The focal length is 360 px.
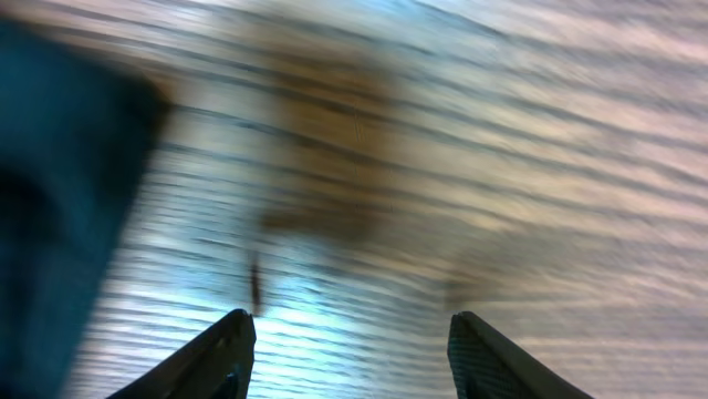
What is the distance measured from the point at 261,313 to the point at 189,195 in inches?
1.55

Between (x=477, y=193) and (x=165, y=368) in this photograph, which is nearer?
(x=165, y=368)

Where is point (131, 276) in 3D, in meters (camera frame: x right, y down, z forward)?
(-0.061, 0.022, 0.099)

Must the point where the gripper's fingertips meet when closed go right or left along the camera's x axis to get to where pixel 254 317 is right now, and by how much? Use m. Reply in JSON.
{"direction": "left", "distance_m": 0.028}

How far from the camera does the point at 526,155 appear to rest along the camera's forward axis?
3.65 inches

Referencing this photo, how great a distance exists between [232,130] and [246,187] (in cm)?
1.5

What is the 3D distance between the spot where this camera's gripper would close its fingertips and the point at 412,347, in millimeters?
27

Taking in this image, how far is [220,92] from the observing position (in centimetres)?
8.5

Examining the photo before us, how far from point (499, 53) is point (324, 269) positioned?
0.07 meters

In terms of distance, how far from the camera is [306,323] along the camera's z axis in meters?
0.11

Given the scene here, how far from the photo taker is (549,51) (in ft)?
0.28

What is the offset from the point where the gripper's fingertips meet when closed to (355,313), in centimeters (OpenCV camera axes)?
(0.2, -0.1, 1.1)

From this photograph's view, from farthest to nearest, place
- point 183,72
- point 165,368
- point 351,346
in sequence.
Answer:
point 351,346, point 183,72, point 165,368

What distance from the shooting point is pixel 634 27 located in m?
0.08

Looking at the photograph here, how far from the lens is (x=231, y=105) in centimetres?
8.6

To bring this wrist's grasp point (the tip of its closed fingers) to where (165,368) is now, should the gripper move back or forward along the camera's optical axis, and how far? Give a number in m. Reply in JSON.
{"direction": "back", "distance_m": 0.033}

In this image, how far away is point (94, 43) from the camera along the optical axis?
0.08 meters

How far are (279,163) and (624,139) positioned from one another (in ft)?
0.29

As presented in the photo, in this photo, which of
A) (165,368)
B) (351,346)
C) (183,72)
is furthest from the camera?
(351,346)

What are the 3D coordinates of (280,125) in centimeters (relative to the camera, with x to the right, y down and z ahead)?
(-1.7, -1.8, 8.8)

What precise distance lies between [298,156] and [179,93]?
3.1cm

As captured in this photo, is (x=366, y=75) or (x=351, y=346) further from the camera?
(x=351, y=346)

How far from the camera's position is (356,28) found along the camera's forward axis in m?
0.08

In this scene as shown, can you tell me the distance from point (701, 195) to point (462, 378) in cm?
8.4

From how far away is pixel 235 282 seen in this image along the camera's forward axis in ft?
0.33

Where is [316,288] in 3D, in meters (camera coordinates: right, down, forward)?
(-0.010, 0.026, 0.102)
